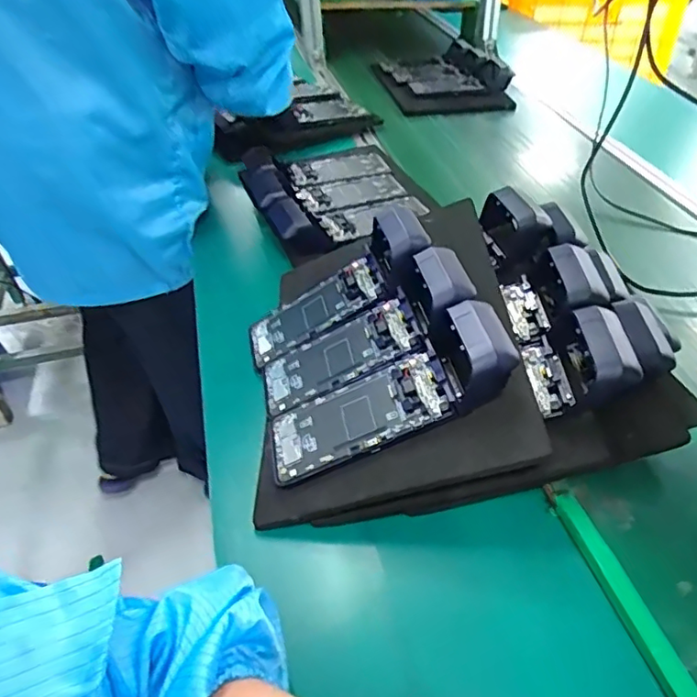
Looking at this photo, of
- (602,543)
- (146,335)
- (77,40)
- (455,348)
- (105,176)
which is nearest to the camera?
(602,543)

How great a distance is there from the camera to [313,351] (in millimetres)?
562

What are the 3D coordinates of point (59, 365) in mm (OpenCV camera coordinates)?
(-736, 52, 1551)

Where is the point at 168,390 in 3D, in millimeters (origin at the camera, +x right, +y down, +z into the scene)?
(-375, 94, 1241)

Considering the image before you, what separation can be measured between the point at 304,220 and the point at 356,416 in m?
0.340

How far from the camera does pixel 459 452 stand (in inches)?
16.67

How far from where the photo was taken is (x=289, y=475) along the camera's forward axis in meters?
0.468

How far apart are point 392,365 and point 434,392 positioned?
0.178 feet

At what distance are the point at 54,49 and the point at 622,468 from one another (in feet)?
2.289

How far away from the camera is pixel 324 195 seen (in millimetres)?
860

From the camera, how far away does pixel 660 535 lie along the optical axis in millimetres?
414

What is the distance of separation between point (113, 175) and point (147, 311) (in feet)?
1.430

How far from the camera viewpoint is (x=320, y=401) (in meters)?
0.510

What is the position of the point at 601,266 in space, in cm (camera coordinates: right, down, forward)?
(25.0, -8.0, 52.8)

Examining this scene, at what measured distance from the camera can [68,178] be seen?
0.695 m

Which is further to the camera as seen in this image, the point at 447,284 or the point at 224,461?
the point at 224,461

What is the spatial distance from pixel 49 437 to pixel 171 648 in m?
1.319

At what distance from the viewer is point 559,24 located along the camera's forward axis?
2.103 meters

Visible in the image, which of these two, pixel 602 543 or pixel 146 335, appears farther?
pixel 146 335

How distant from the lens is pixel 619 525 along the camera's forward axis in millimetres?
420

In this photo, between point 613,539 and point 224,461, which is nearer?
point 613,539

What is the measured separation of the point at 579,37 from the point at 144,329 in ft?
6.638

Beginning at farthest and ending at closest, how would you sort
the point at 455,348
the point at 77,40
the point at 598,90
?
the point at 598,90 → the point at 77,40 → the point at 455,348
